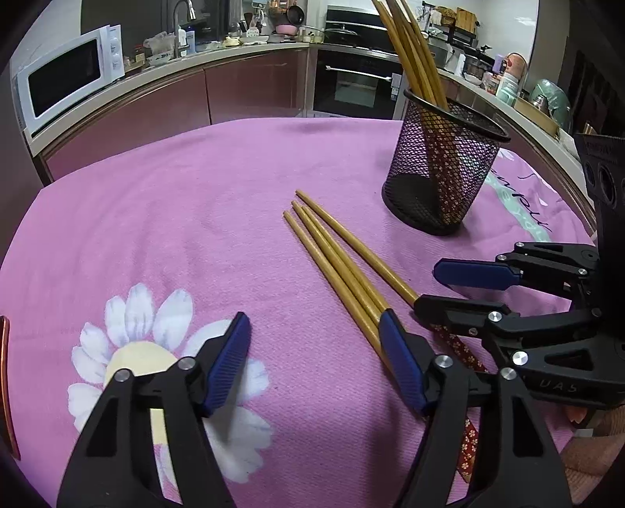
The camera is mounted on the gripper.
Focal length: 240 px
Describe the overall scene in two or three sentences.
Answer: A kitchen is seen past a table covered with a pinkish-purple cloth that has a white flower print. Several chopsticks lie on the table and more stand in a black mesh cup, with black gripper jaws with blue pads close by. Behind the table, a curved counter holds a white microwave and assorted kitchen items.
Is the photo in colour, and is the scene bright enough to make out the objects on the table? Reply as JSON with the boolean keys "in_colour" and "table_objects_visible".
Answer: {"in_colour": true, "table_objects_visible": true}
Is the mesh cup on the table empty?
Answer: No, it holds chopsticks.
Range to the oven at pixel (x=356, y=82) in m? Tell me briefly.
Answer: Depth: 1.634 meters.
